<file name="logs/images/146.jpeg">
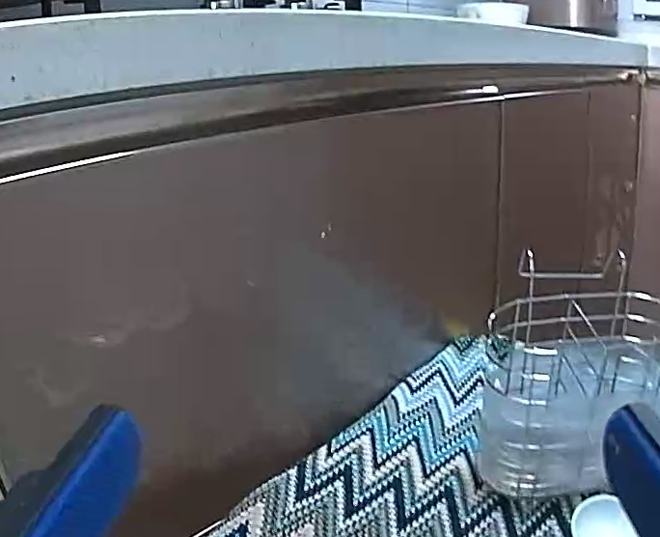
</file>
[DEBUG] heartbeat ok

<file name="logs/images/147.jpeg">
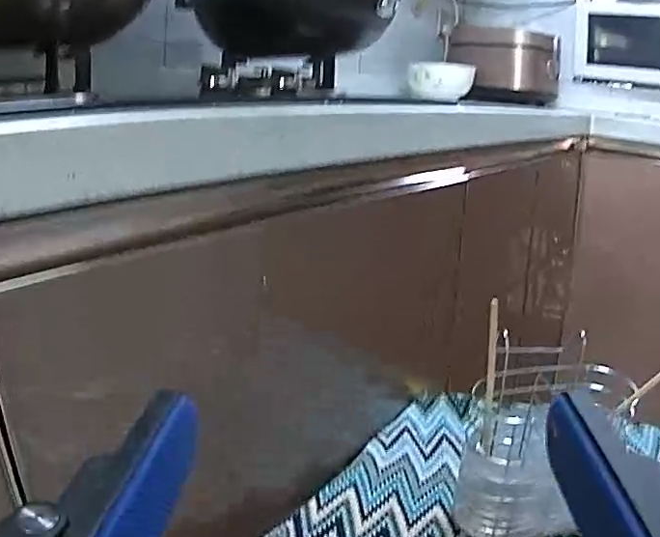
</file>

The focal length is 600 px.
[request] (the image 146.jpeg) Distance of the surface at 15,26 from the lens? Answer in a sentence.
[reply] Its depth is about 25.2 cm.
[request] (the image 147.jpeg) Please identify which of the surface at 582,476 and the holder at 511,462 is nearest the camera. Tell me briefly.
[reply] Looks like the surface at 582,476.
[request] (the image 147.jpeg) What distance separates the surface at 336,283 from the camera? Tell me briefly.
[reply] Depth: 51.6 cm.
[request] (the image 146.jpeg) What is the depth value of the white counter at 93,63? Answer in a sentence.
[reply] It's 28.9 cm away.
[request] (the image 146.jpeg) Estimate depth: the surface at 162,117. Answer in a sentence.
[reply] It's about 33.6 cm away.
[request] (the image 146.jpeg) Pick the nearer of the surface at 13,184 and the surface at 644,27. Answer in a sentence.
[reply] It's the surface at 13,184.
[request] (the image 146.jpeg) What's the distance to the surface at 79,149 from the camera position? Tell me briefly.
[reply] Estimated at 30.3 cm.
